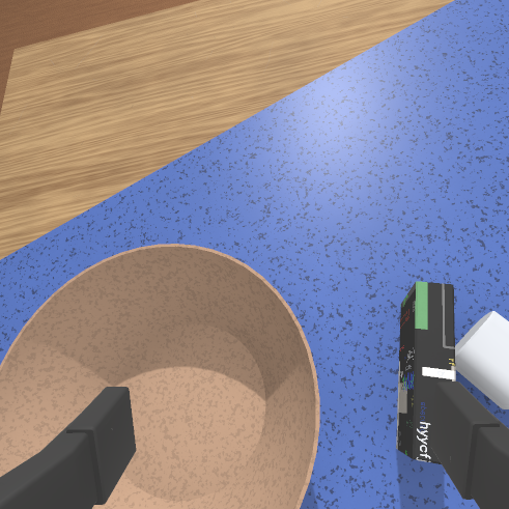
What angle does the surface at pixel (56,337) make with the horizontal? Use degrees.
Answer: 61
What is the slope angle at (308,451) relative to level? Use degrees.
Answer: 65
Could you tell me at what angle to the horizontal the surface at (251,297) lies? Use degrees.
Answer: 59
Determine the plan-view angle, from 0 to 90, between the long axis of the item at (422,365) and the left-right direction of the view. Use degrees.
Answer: 80
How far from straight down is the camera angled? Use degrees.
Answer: 28
